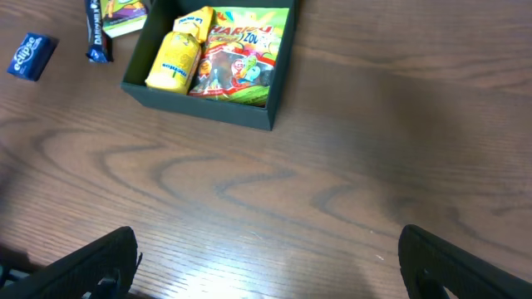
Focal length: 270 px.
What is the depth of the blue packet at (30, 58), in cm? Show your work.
Actual size: about 7.9 cm
Edges: (20, 78), (42, 36)
Size in the image = sqrt((42 - 20)^2 + (78 - 36)^2) = 47 px
Depth = focal length * actual size / size in the image = 270 * 7.9 / 47 = 45.4 cm
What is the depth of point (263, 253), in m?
0.352
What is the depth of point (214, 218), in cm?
36.8
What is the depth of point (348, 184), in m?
0.367
